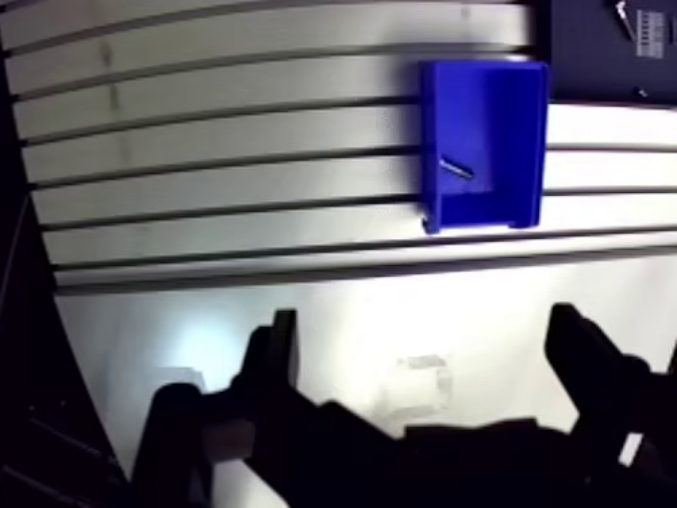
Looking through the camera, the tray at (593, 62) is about 0.455 m away.
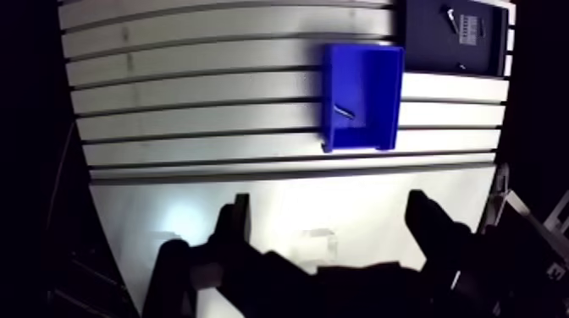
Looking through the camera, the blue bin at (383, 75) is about 0.457 m away.
